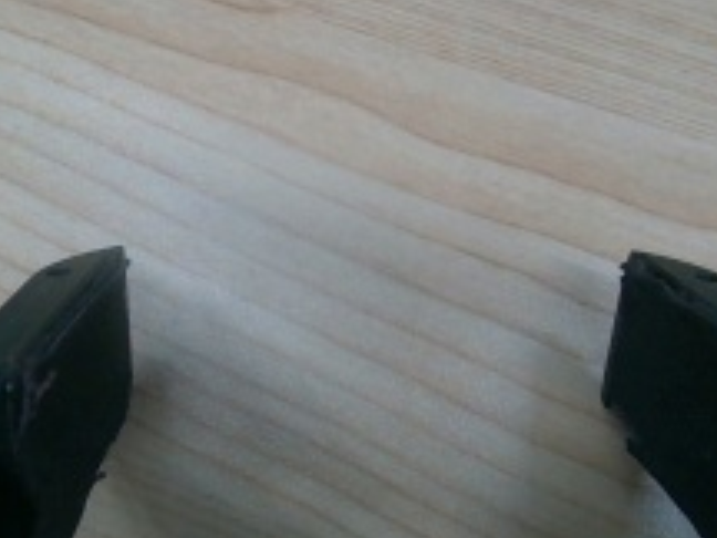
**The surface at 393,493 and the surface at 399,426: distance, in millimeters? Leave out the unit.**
11

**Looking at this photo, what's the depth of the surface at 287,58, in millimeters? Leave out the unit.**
154

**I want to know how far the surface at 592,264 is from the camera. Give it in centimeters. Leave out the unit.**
13.6

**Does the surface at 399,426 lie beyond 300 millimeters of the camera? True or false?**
false

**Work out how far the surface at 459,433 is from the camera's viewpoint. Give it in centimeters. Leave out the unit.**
11.9

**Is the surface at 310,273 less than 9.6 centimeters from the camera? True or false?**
false

